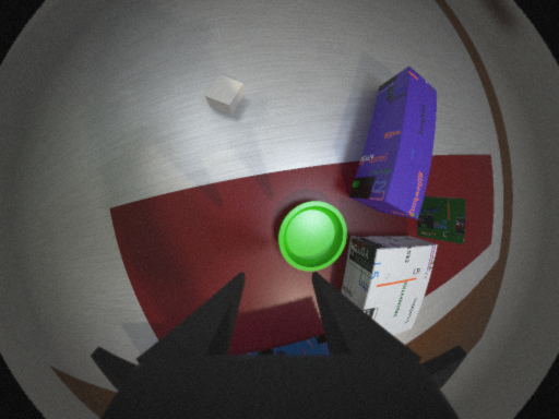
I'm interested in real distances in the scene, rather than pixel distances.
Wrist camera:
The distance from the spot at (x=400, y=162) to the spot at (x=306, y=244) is 10 cm.
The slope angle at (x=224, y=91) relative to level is 0°.
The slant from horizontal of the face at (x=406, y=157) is 0°.
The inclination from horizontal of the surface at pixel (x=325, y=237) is 0°.
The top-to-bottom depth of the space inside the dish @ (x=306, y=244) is 1 cm.
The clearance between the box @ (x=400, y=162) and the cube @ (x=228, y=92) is 12 cm.
